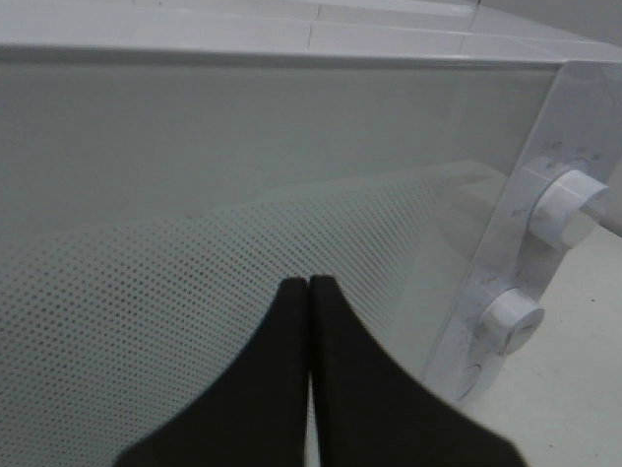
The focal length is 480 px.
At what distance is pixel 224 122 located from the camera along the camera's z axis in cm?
11.3

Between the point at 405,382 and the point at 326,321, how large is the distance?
23mm

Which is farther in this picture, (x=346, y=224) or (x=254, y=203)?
(x=346, y=224)

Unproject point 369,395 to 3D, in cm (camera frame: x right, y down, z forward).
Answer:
(0.8, 2.3, 7.1)

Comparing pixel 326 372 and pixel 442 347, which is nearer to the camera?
pixel 326 372

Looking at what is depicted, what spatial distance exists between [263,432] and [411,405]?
21 millimetres

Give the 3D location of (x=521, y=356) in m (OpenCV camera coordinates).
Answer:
(0.173, 0.101, 0.410)

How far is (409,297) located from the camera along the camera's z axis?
0.20 m

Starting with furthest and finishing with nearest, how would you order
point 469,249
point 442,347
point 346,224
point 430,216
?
point 442,347 → point 469,249 → point 430,216 → point 346,224

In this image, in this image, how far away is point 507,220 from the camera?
0.21 meters

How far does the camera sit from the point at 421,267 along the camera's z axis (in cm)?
19.6

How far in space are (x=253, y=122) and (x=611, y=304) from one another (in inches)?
19.79

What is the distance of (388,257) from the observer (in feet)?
0.58

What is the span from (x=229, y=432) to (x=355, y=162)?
96 millimetres

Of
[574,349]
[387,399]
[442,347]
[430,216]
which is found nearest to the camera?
[387,399]

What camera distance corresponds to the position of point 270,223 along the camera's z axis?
136 millimetres

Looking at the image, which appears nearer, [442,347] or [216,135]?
[216,135]

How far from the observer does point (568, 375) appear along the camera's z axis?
0.40 m

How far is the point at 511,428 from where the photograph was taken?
0.35 m

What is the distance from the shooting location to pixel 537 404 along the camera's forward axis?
14.52 inches

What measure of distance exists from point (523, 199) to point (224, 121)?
15.0 centimetres

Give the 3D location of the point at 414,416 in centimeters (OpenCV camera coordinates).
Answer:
(1.3, 2.4, 6.5)

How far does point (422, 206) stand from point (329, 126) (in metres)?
0.06
